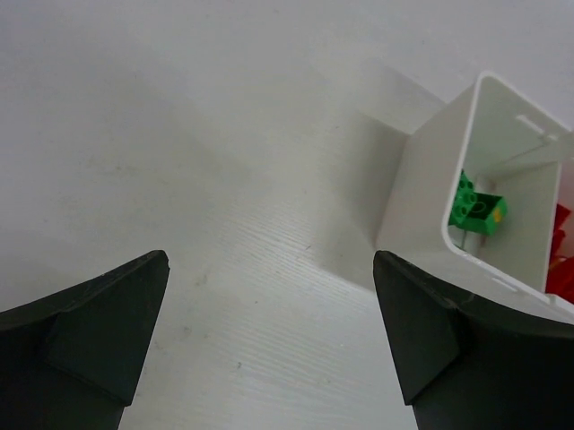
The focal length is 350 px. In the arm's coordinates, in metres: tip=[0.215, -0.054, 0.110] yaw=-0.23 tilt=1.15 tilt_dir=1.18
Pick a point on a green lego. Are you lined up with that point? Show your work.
Green lego: pixel (489, 210)
Going straight down, the gripper lands at: (229, 276)
Error right in the image ≈ 0.215 m
Error up in the image ≈ 0.055 m
Image right, in the arm's axes = (cos(yaw), sin(yaw)) = (cos(-0.23), sin(-0.23)) = (0.974, -0.228)
Image up, in the arm's axes = (-sin(yaw), cos(yaw)) = (0.228, 0.974)
Move = error right · image right + error up · image up = 0.215 · (0.974, -0.228) + 0.055 · (0.228, 0.974) = (0.222, 0.005) m
Goal = tip + move = (0.215, -0.054) + (0.222, 0.005) = (0.437, -0.049) m
Distance to move = √(0.222² + 0.005²) = 0.222 m
Lined up (within 0.02 m)? 0.222 ≥ 0.02, so no
